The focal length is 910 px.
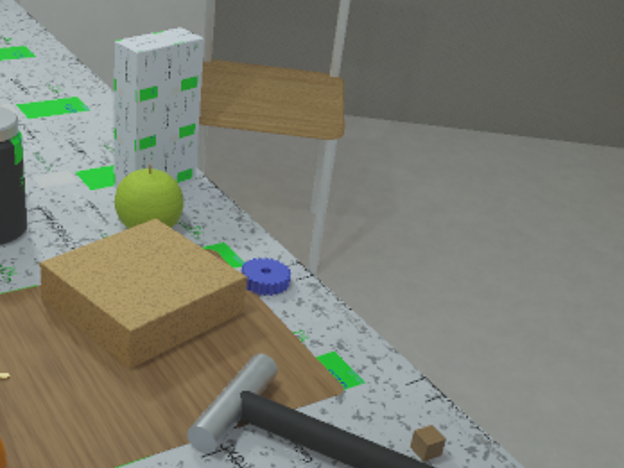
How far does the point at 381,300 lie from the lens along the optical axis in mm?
2564

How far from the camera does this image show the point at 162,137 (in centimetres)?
103.2

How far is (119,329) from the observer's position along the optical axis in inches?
30.51

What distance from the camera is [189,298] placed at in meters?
0.81

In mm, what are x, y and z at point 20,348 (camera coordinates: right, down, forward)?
(-259, 102, 790)

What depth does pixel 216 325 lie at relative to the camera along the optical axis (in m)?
0.85

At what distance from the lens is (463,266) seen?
109.53 inches

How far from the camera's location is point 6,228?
0.92m

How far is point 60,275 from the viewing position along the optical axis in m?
0.82

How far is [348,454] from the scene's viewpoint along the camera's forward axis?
70.3 centimetres
